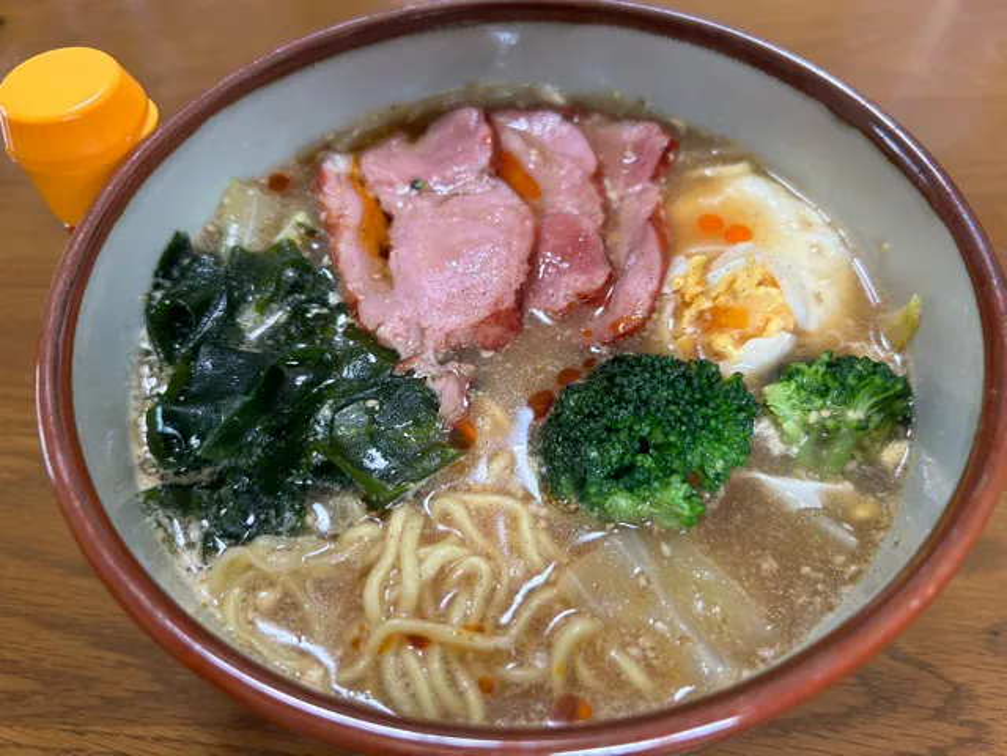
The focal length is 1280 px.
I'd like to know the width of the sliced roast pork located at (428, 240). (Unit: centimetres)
4.5 cm.
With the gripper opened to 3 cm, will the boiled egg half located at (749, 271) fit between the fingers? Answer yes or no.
No.
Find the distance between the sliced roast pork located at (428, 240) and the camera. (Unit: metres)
0.287 m.
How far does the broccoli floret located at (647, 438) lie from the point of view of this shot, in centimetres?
24.9 cm.
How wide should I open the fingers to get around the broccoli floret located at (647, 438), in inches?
1.7 in.
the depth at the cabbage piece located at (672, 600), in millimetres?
243 mm.
